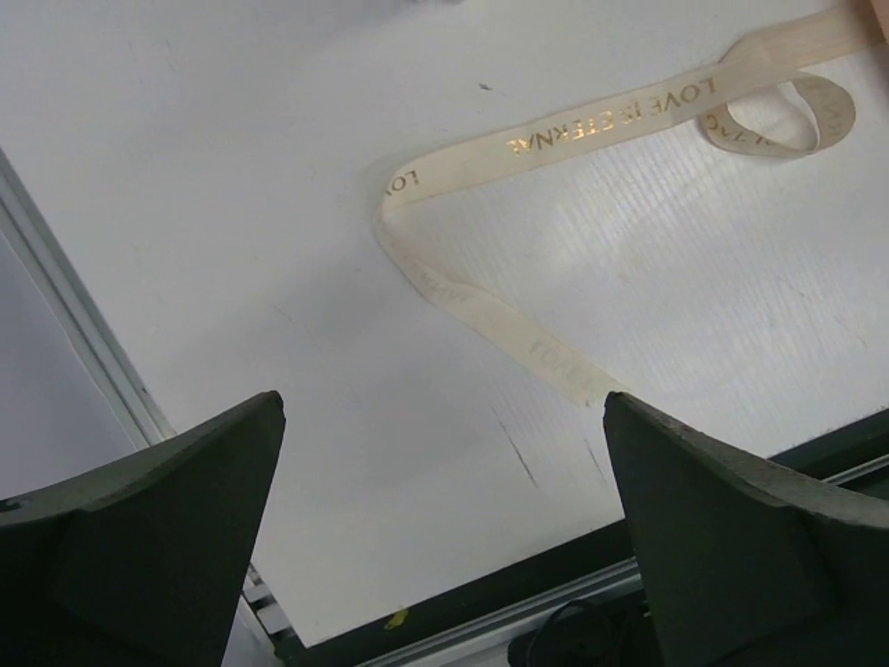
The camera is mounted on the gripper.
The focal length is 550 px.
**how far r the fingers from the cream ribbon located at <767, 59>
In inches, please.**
10.7 in

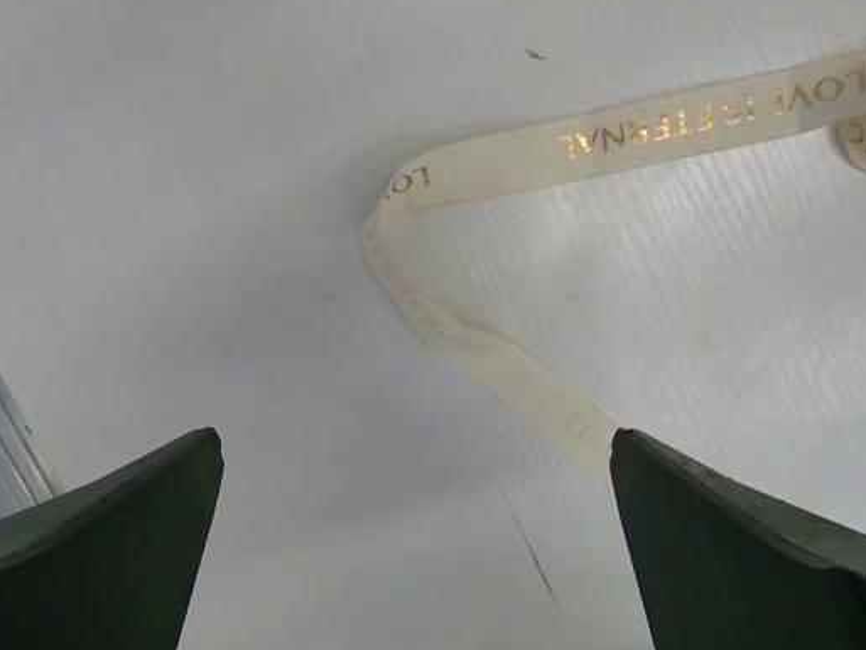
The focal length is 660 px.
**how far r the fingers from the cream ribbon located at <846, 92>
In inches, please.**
8.9 in

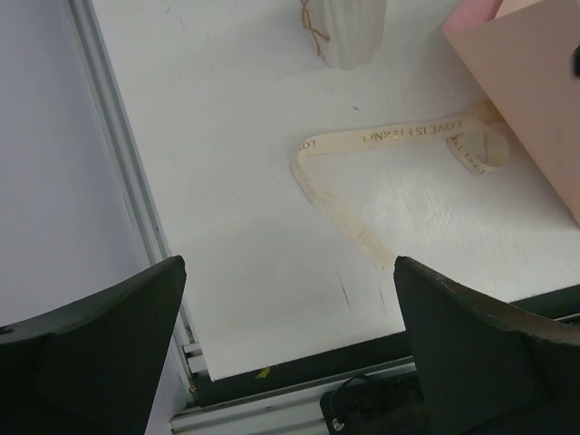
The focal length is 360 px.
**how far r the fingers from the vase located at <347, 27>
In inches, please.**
10.9 in

